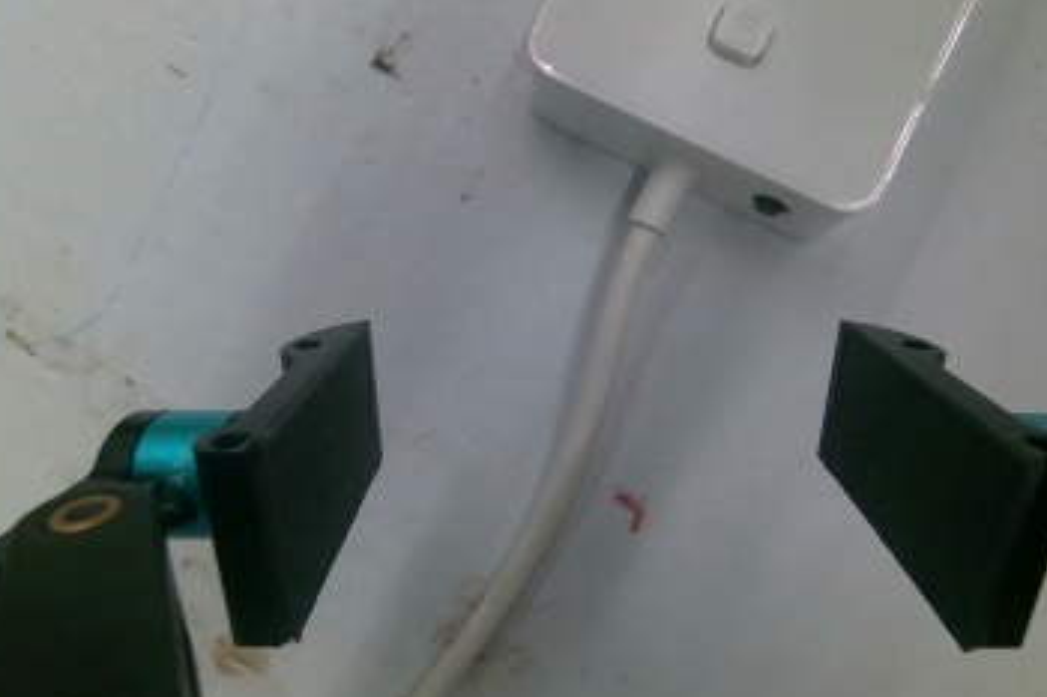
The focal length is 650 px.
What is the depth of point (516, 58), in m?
0.173
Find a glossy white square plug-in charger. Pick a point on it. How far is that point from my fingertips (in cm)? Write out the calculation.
Where the fingertips would meet: at (603, 393), depth ~ 11.2 cm
Glossy white square plug-in charger: at (770, 88), depth ~ 14.1 cm
Ahead = object depth - fingertip depth = 14.1 - 11.2 = 2.9 cm
Right of the fingertips ~ 3.9 cm
Down from the fingertips ~ -6.5 cm
Total distance = sqrt(ahead**2 + right**2 + down**2) = sqrt(2.9**2 + 3.9**2 + (-6.5)**2) = 8.1 cm
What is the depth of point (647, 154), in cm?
15.8
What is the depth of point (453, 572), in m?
0.169
